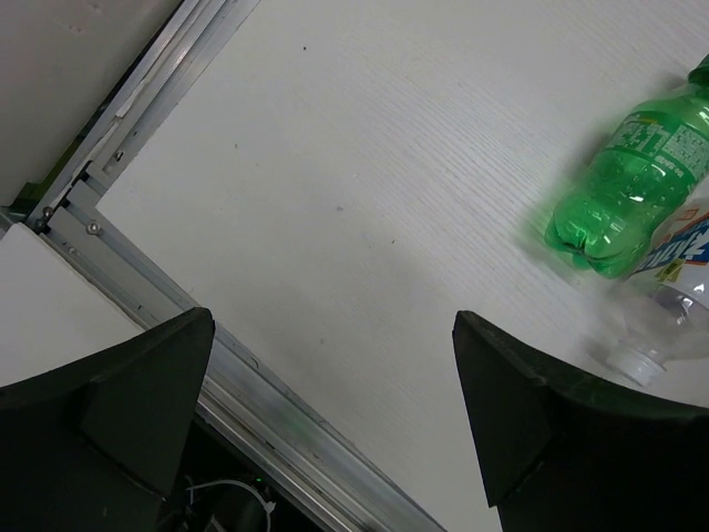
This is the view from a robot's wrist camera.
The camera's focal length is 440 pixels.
Which horizontal direction should the bottle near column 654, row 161 be moved so that it is in the centre of the image, not off to one side?
Answer:
left
Which direction in the image, down or up, should the bottle be moved toward the blue label?
Answer:
down
In the camera view, which horizontal direction from the blue label is the gripper in?
Answer:
left
Does a forward move of 0.3 metres take the gripper's fingertips past the bottle? Reply YES or NO.
Answer:
YES
